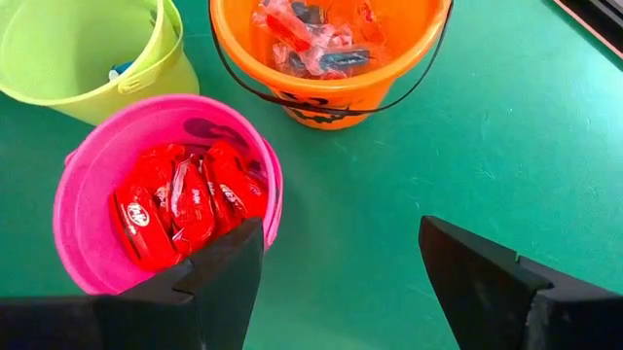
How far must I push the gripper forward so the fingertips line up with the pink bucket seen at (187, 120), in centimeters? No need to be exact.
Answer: 15cm
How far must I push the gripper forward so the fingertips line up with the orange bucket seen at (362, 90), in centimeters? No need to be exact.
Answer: 12cm
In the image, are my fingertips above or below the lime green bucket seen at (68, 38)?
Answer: Below
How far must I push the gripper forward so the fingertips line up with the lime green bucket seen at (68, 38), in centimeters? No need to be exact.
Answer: 24cm
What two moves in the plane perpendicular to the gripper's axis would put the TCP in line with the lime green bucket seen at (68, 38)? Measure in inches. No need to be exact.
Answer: Left: 10in, then up: 3in
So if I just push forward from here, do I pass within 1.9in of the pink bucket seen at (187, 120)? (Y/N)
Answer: N
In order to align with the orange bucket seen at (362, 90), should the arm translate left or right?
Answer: Right
